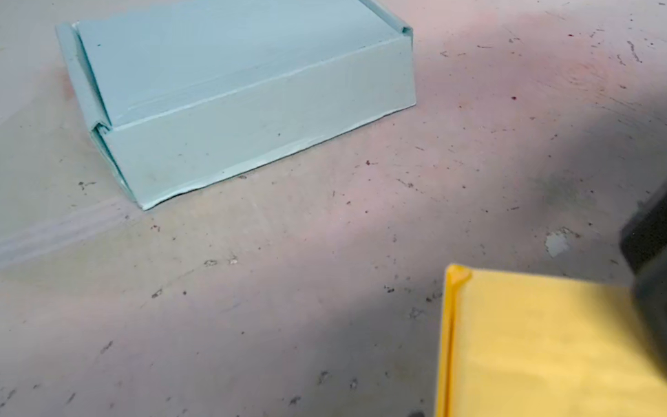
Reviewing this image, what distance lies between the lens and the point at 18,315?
0.21m

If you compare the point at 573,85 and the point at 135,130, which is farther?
the point at 573,85

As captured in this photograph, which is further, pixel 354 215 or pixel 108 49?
pixel 108 49

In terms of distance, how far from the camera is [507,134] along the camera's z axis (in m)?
0.24

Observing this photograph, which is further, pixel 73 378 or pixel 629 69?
pixel 629 69

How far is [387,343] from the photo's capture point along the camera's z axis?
0.18 m

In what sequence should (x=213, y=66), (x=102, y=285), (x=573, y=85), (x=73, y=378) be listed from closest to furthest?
(x=73, y=378)
(x=102, y=285)
(x=213, y=66)
(x=573, y=85)

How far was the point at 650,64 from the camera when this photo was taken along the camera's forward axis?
0.28 m

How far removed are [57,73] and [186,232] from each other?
17.0 centimetres

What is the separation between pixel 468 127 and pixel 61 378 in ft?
0.66

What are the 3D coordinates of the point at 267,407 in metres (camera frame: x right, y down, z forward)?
(-0.019, 0.062, 0.172)

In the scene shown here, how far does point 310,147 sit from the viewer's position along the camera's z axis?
0.838 feet

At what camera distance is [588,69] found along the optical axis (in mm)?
277

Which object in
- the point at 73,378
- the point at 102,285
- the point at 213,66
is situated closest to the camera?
the point at 73,378

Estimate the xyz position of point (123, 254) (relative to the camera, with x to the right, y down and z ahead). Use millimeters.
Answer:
(-84, 17, 225)

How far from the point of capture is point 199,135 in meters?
0.23

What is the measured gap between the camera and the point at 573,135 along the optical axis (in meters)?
0.24

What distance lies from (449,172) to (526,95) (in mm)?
84

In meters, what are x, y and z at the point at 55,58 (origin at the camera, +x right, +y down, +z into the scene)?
(-0.173, -0.094, 0.344)

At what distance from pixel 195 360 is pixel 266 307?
0.03 metres

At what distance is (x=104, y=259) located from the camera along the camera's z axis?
22.5 centimetres

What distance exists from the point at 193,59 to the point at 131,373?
133mm

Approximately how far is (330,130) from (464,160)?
0.244 ft
